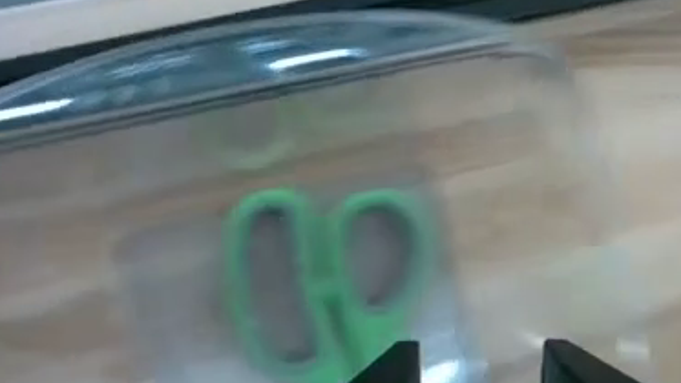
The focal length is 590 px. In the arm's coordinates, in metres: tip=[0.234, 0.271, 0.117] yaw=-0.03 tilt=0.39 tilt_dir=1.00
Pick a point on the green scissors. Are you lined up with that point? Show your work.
Green scissors: pixel (358, 325)
Going straight down, the gripper lands at: (390, 301)
Offset right in the image ≈ -0.012 m
Offset up in the image ≈ -0.009 m
Image right, in the arm's axes = (cos(yaw), sin(yaw)) = (cos(-0.03), sin(-0.03)) = (1.000, -0.030)
Image up, in the arm's axes = (-sin(yaw), cos(yaw)) = (0.030, 1.000)
Move = offset right * image right + offset up * image up = -0.012 * (1.000, -0.030) + (-0.009) * (0.030, 1.000) = (-0.012, -0.009) m
Goal = tip + move = (0.234, 0.271) + (-0.012, -0.009) = (0.222, 0.262) m
Length of the move = sqrt((-0.012)^2 + (-0.009)^2) = 0.015 m
Lined up (within 0.02 m)? 0.015 < 0.02, so yes
